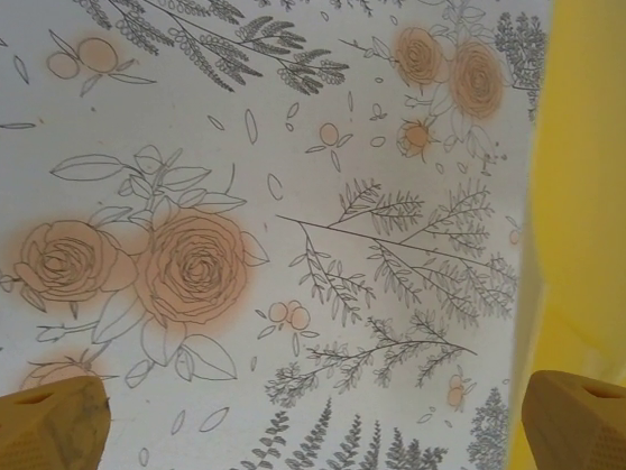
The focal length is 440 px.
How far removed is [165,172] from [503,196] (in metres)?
0.181

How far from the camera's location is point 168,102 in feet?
0.499

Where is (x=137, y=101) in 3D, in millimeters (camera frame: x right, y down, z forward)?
(-59, -45, 147)

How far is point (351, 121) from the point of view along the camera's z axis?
19.1 centimetres

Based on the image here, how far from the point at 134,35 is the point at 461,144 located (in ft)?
0.523

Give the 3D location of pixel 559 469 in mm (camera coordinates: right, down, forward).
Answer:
(46, 44, 83)

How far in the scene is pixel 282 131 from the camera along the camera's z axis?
175 millimetres

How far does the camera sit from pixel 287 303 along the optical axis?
0.588ft

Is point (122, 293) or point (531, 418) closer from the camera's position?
point (531, 418)

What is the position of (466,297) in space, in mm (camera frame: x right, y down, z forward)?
(80, 33, 233)

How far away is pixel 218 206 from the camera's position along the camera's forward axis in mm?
163

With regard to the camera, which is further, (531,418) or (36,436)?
(531,418)

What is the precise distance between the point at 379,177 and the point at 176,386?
0.121m

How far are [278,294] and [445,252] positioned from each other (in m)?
0.094

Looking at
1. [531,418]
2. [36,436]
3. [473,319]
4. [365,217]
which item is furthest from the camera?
[473,319]

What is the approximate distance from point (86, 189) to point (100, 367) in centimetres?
5.9

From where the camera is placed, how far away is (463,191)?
0.750 ft

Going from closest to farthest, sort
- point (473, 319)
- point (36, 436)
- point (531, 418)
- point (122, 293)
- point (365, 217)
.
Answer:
point (36, 436) < point (531, 418) < point (122, 293) < point (365, 217) < point (473, 319)

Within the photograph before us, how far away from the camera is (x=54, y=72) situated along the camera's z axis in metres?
0.134

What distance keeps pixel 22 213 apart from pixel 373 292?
139mm

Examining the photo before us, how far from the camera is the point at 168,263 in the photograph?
0.154 m

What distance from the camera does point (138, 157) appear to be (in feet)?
0.485

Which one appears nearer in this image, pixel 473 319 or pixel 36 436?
pixel 36 436
